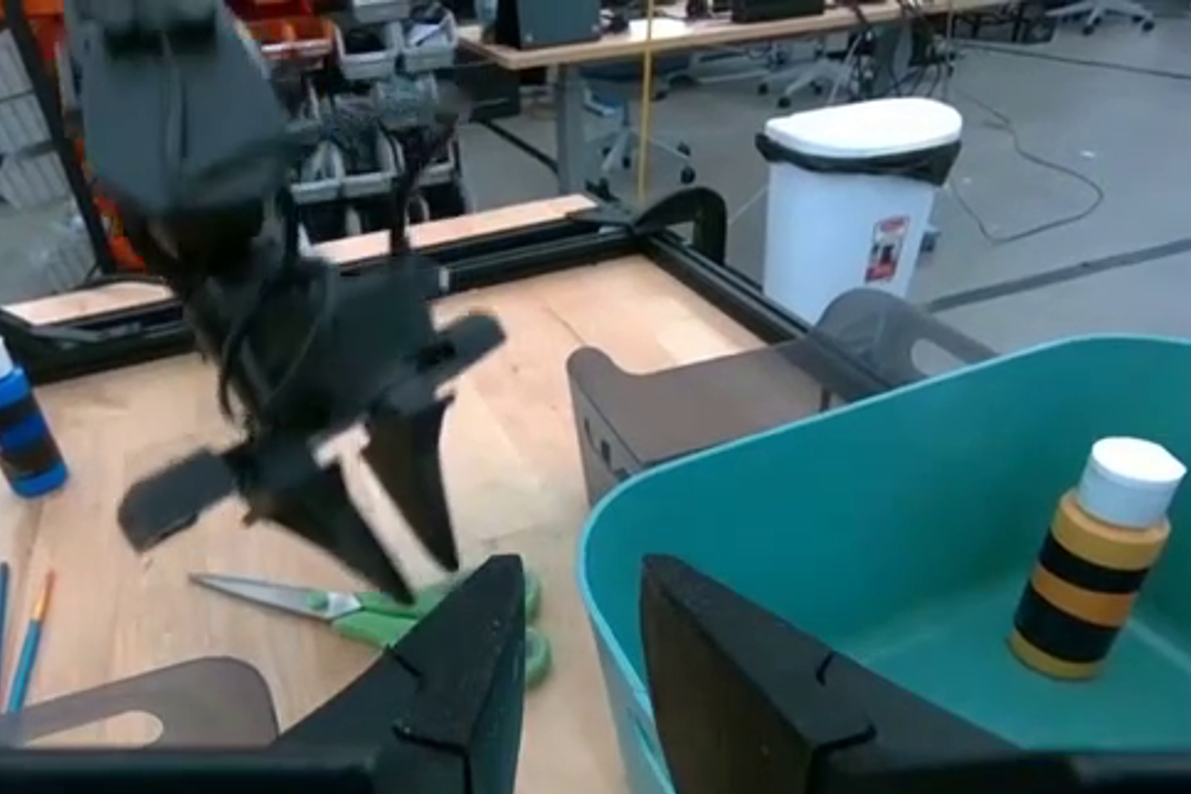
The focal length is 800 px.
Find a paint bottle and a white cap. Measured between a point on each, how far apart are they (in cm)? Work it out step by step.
Paint bottle: pixel (1108, 531), depth ≈ 28.1 cm
White cap: pixel (1130, 479), depth ≈ 26.9 cm
Gap across the image ≈ 1.9 cm
Depth gap = 28.1 - 26.9 = 1.2 cm
Straight-line distance = √(gap across the image² + depth gap²) = √(1.9² + 1.2²) = 2.2 cm
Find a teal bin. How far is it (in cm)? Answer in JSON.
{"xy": [861, 516], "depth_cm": 30.6}
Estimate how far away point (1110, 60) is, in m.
4.438
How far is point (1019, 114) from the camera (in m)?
3.877
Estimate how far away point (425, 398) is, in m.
0.345
